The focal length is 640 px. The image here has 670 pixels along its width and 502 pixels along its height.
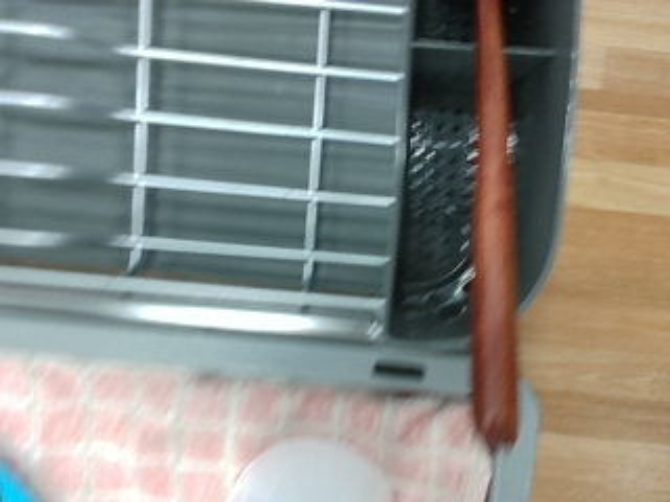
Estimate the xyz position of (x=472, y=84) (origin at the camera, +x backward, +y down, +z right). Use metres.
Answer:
(-0.273, -0.070, 0.054)

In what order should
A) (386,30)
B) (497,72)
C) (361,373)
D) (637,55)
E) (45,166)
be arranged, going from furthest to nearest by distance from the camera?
1. (637,55)
2. (386,30)
3. (45,166)
4. (361,373)
5. (497,72)

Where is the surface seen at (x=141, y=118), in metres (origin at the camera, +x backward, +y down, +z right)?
(-0.314, -0.064, -0.100)

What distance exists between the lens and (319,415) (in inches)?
10.80

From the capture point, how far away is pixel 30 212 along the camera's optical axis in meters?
0.325

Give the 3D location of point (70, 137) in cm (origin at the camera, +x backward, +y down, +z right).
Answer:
(-32.2, -5.6, -13.8)

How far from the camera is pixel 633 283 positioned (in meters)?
0.369

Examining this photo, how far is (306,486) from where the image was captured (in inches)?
10.83

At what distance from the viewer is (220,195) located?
328 millimetres

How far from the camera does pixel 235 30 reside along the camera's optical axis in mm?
316

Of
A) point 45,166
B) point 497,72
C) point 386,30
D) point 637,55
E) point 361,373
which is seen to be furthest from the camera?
point 637,55

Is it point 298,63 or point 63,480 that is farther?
point 298,63

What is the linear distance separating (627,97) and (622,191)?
0.171 ft

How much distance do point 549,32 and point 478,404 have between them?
0.455 feet

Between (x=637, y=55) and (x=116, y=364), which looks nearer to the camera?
(x=116, y=364)

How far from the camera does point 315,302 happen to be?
283mm

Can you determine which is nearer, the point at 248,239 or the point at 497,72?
the point at 497,72

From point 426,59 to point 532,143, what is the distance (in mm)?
52

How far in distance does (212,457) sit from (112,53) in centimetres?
19.9

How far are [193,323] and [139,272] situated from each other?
3.66 inches

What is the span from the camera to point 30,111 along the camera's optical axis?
321 millimetres

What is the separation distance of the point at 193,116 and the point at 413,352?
0.164 meters

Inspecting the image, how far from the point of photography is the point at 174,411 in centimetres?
27.2
